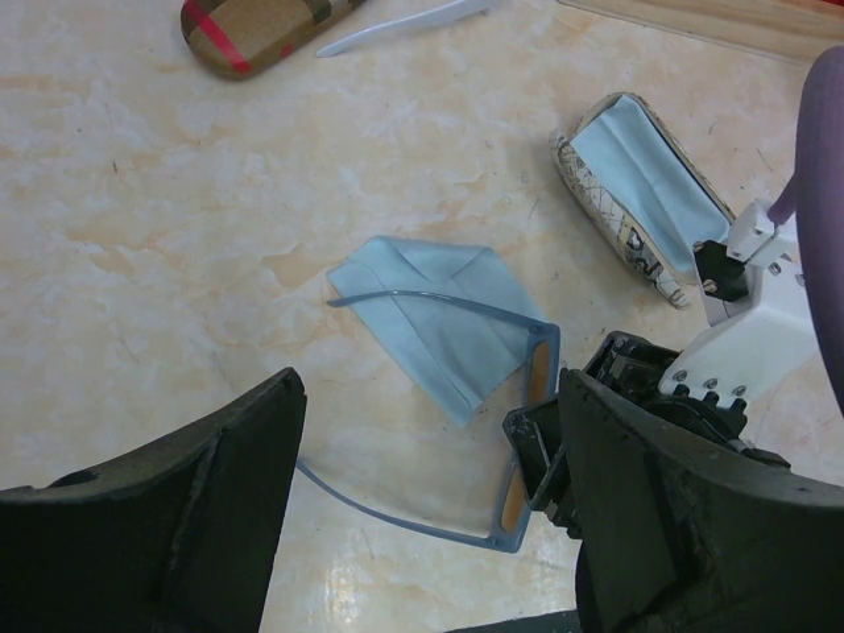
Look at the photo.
(1) Would the gripper have to move left or right to meet the light blue cloth at 458,352?
Solution: Right.
(2) Is the gripper currently to the right of the patterned case at 239,38, so that it must move left? Answer yes or no.
Solution: Yes.
(3) Teleop check — nudging the hand 200 millimetres forward, would it still be short of the light blue cloth at 458,352? Answer yes or no.
Solution: No.
(4) how much further does the gripper need to advance to be level with the patterned case at 239,38
In millimetres, please.
Solution: 280 millimetres.
